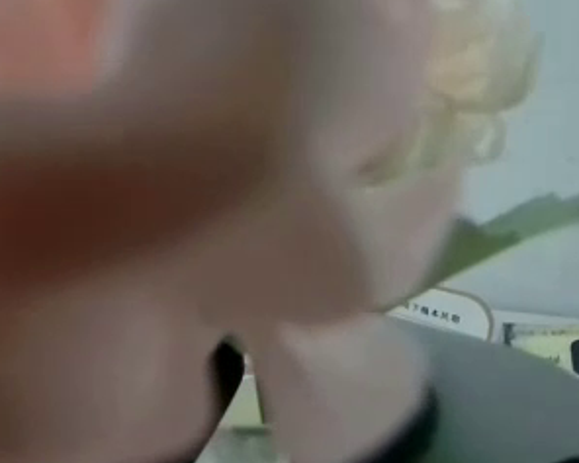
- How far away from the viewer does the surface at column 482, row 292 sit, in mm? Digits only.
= 344
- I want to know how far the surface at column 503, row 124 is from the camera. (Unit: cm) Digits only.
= 25.2
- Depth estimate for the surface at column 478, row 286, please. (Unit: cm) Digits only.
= 34.7
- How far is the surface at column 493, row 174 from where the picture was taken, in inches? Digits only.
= 11.2
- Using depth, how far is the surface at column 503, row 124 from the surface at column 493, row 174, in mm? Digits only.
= 55
